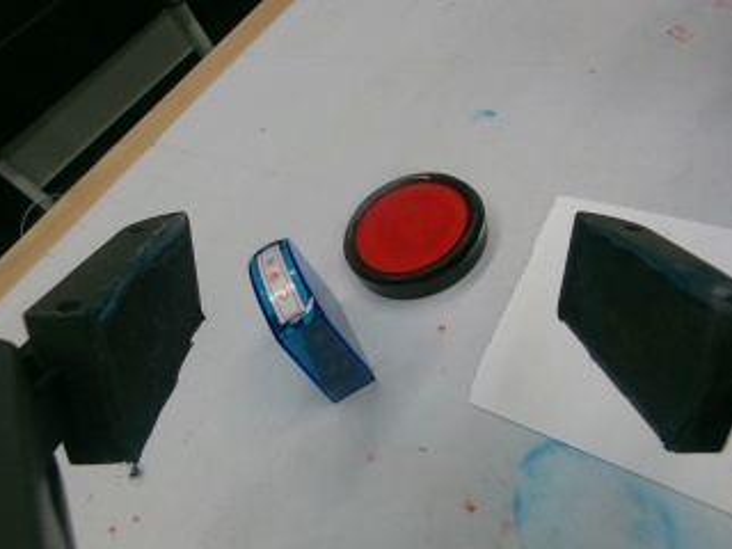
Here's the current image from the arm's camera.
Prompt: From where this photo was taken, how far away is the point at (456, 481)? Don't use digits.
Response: Eighteen centimetres

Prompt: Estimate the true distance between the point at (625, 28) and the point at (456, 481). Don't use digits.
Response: Twenty-seven centimetres

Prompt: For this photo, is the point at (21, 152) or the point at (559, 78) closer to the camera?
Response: The point at (559, 78)

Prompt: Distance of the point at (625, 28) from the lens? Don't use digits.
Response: Twenty-eight centimetres

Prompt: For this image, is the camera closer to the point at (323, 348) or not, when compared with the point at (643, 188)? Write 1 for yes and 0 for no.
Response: 1

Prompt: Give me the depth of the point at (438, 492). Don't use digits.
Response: Eighteen centimetres

